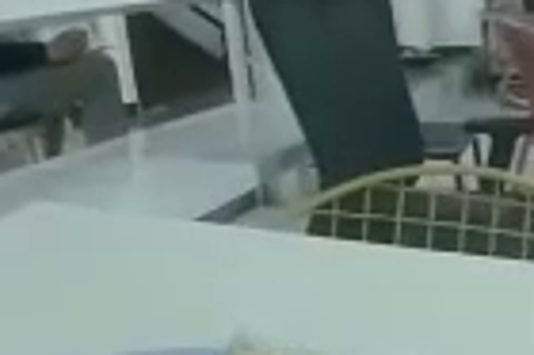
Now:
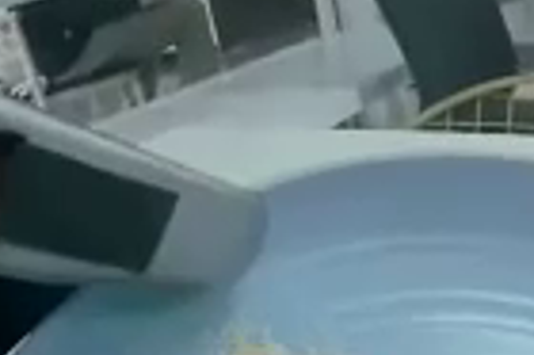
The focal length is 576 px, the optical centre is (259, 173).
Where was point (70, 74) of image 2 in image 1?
out of view
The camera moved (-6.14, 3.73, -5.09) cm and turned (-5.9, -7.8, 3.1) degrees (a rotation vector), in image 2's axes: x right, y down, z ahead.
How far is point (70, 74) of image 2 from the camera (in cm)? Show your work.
In image 1: out of view, so can't triangulate
Depth by eye ≈ 172.4 cm
